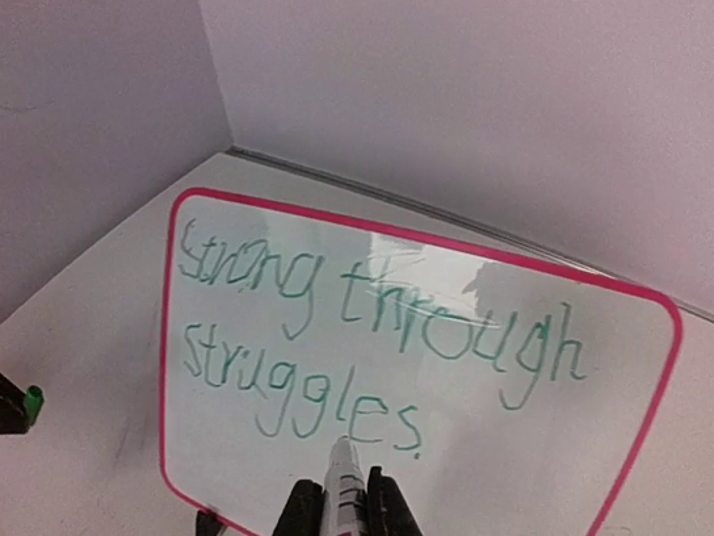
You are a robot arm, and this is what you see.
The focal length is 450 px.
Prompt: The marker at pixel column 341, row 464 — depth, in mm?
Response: 103mm

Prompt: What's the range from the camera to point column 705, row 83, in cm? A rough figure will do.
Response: 35cm

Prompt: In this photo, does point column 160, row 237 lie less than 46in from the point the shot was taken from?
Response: yes

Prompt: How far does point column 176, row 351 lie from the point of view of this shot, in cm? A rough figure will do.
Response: 33cm

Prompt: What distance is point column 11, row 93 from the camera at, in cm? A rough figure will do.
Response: 50cm

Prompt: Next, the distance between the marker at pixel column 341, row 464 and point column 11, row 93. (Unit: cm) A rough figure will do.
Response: 71cm

